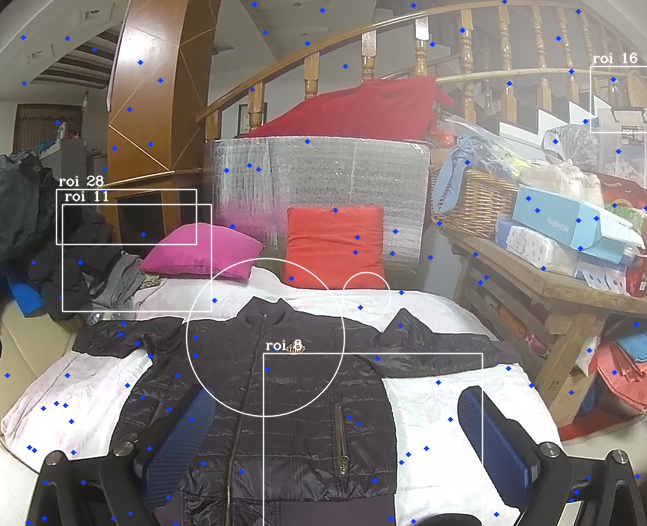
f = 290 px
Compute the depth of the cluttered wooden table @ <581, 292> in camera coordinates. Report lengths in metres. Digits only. 0.480
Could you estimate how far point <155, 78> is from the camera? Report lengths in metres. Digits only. 0.909
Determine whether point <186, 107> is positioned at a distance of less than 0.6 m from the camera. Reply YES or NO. NO.
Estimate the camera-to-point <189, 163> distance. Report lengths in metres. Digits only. 1.171
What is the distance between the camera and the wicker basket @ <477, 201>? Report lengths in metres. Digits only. 0.818
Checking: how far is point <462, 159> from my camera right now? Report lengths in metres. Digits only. 0.804
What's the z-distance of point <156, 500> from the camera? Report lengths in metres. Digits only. 0.054
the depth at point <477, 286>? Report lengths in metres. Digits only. 1.262
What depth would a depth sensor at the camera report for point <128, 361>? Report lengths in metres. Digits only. 0.568
